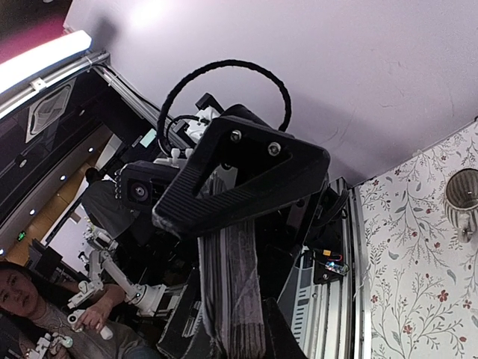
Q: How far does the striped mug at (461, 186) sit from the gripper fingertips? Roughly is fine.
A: roughly 0.44 m
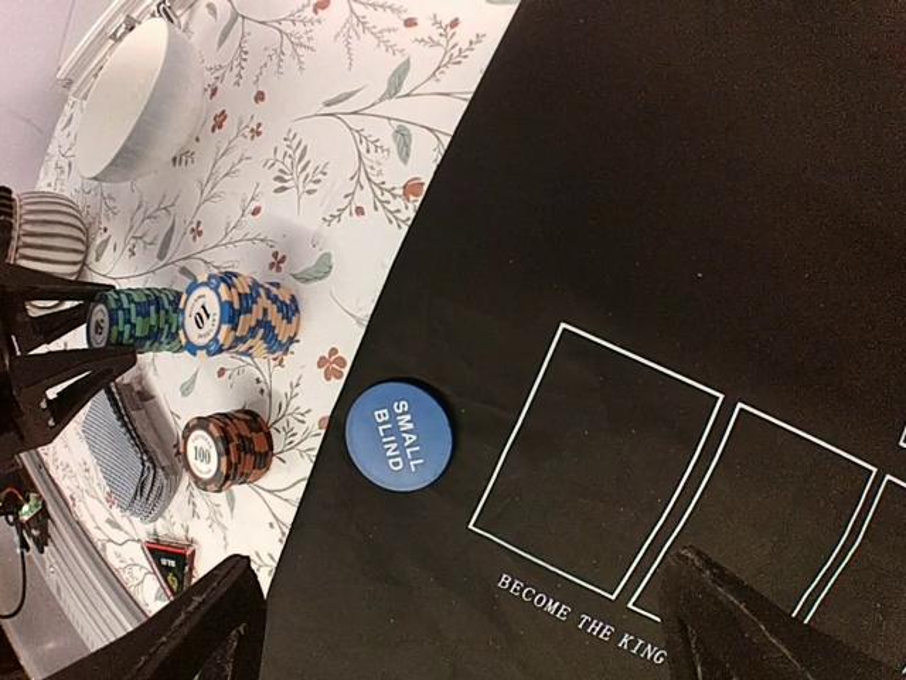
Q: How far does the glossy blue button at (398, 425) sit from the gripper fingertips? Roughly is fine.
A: roughly 0.11 m
